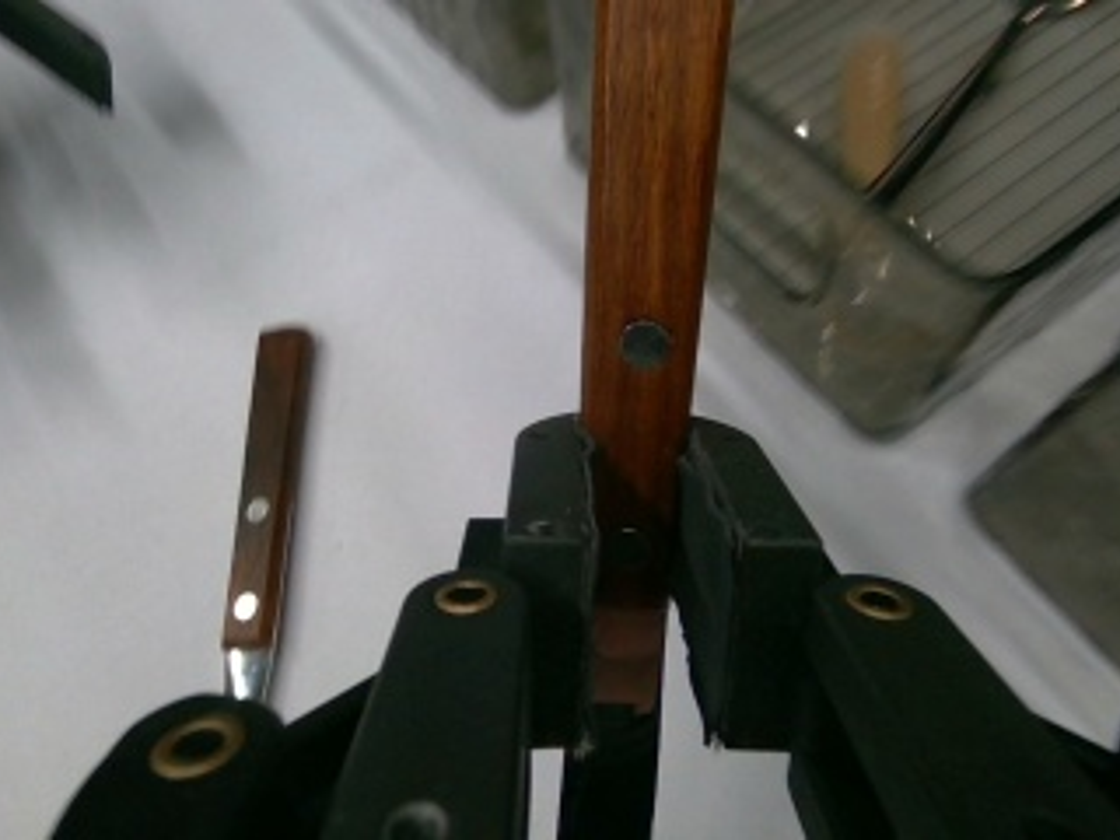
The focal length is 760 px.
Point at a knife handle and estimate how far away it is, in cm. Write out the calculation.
Position in the image: (288, 348)
Edges: (249, 649), (289, 330)
Size in the image = sqrt((289 - 249)**2 + (649 - 330)**2) = 321 px
Real size ~ 9.5 cm
Depth = focal length * real size / size in the image = 760 * 9.5 / 321 = 22.5 cm
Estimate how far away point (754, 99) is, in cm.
16.7
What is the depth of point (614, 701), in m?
0.095
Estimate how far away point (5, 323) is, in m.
0.264
